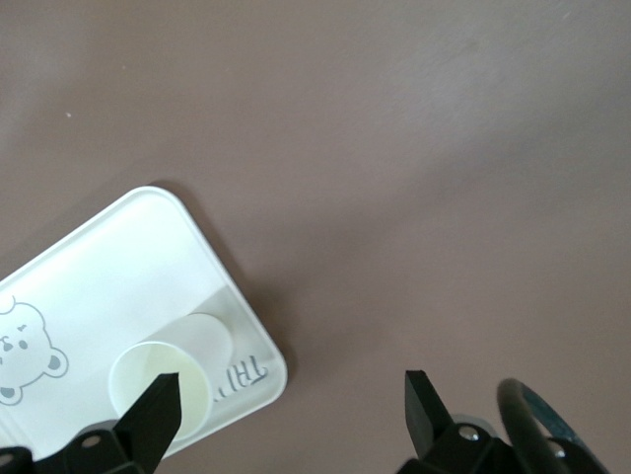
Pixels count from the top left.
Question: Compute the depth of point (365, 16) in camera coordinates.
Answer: Maybe 28.7 centimeters.

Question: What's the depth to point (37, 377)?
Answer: 36.4 centimeters or so.

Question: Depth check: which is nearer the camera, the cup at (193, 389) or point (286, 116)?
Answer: The cup at (193, 389).

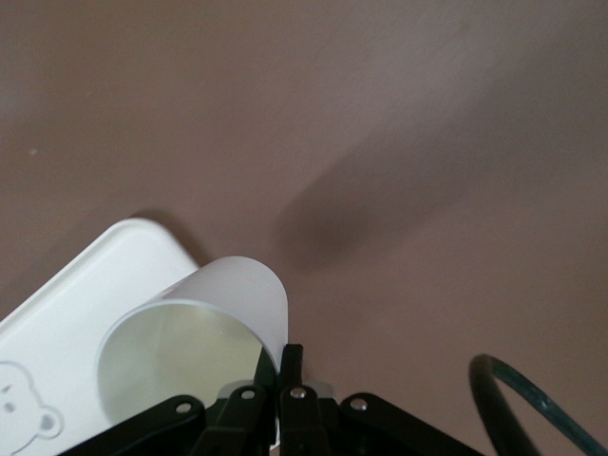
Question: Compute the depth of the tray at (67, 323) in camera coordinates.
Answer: Maybe 29.8 centimeters.

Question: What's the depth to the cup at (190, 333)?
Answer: 20.0 centimeters or so.

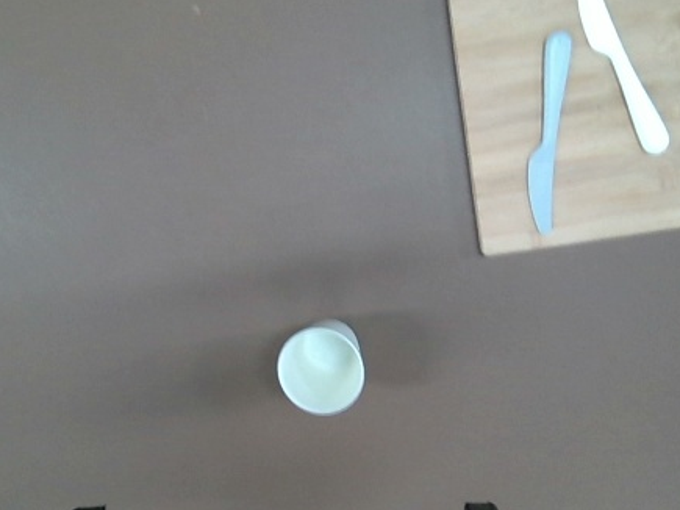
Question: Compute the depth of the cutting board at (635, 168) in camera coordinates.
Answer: Maybe 55.0 centimeters.

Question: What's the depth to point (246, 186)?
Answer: 59.4 centimeters or so.

